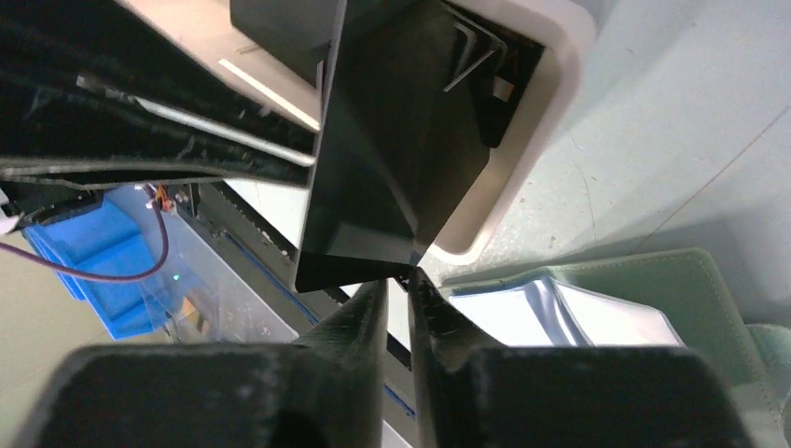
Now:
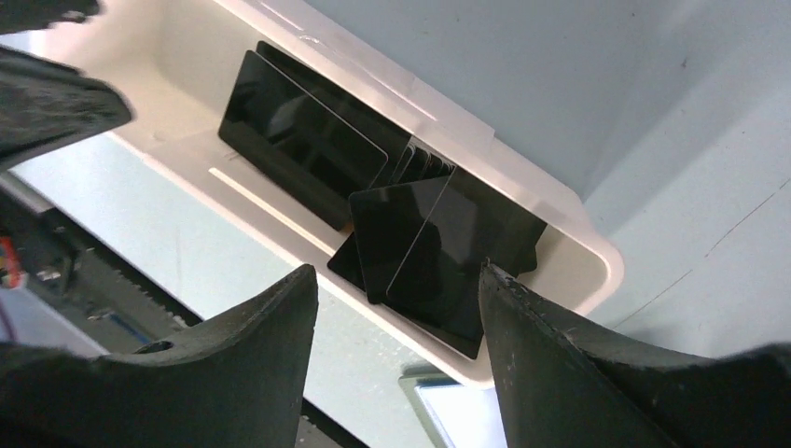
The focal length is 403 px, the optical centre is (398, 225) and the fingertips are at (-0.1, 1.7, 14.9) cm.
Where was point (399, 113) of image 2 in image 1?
out of view
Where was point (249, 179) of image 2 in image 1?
[257, 69]
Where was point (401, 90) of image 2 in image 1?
out of view
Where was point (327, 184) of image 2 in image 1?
[319, 54]
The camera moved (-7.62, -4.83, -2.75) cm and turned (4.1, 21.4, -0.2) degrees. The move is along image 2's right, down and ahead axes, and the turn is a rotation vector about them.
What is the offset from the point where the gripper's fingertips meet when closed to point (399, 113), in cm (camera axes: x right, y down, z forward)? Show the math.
Match in image 1: out of view, so can't triangulate
Depth by eye ≈ 14.6 cm
Right of the camera = (x − centre x) × depth ÷ focal length = (399 − 398) × 14.6 ÷ 403 = 0.0 cm
Down from the camera = (y − centre y) × depth ÷ focal length = (113 − 225) × 14.6 ÷ 403 = -4.1 cm
From the fingertips = (right, down, depth) − fingertips = (0.0, -4.1, 14.6) − (-0.1, 1.7, 14.9) = (0.1, -5.8, -0.3) cm
If I closed now, would that point be between the fingertips? no
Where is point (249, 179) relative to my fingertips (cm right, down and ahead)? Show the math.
Match in image 1: (257, 69)
Lens distortion: small
Corrected for the turn = (257, 69) rotated by (-4.1, -21.4, 0.2) degrees = (60, 68)
Disparity in x = 60 − 249 = -189 px
Pixels from centre = 60 − 398 = -338 px
Depth = (focal length × move right − pixels from centre × move ahead) ÷ disparity = (403 × (-7.62) − (-338) × (-2.75)) ÷ (-189) = (-3070.86 − 929.5) ÷ (-189) = -4000.36 ÷ (-189) = 21.2 cm
Right of the camera = (x − centre x) × depth ÷ focal length = (249 − 398) × 21.2 ÷ 403 = -7.8 cm
Down from the camera = (y − centre y) × depth ÷ focal length = (179 − 225) × 21.2 ÷ 403 = -2.4 cm
From the fingertips = (right, down, depth) − fingertips = (-7.8, -2.4, 21.2) − (-0.1, 1.7, 14.9) = (-7.7, -4.1, 6.3) cm
If I closed now, would that point be between the fingertips? no
